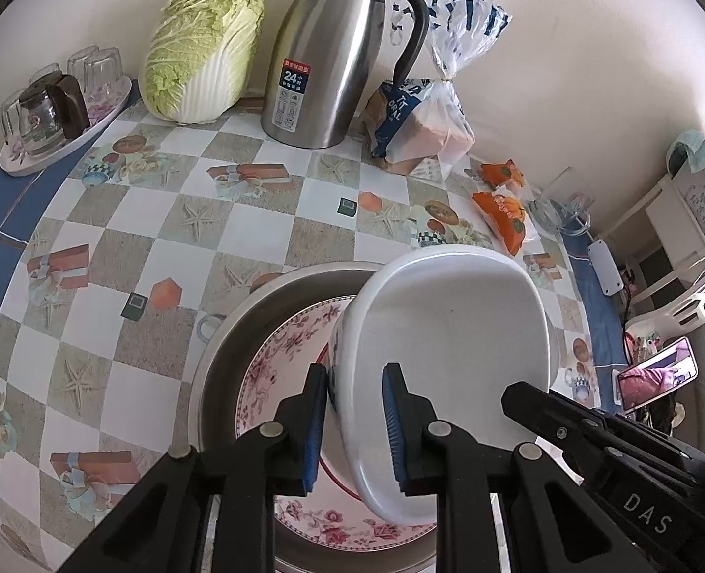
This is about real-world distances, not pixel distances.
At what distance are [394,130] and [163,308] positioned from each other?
315 millimetres

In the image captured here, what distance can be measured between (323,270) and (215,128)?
0.292 meters

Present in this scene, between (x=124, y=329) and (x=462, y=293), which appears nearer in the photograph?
(x=462, y=293)

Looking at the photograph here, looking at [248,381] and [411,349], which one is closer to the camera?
[411,349]

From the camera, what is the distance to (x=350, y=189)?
349 millimetres

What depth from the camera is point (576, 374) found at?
1.120ft

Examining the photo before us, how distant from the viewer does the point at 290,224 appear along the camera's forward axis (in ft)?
0.987

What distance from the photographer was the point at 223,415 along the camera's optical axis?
15.4cm

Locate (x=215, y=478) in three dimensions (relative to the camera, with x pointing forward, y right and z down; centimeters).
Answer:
(6.0, -3.5, 4.9)

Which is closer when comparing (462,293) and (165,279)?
(462,293)

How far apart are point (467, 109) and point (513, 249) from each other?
0.262 metres

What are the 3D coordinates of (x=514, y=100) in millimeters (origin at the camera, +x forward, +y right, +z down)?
(396, 281, -326)

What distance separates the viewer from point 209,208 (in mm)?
279

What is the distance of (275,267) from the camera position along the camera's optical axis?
27.4 centimetres

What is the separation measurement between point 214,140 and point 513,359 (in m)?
0.392

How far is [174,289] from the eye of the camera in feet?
0.761

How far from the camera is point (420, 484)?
0.063 metres

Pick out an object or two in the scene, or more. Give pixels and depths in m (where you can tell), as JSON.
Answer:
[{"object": "steel jug", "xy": [325, 56], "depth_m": 0.261}, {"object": "floral plate", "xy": [281, 350], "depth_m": 0.193}, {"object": "bagged loaf", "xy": [423, 120], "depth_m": 0.306}, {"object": "wide steel dish", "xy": [217, 350], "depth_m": 0.166}, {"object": "cabbage", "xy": [202, 45]}, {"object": "large white bowl", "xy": [453, 341], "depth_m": 0.149}]
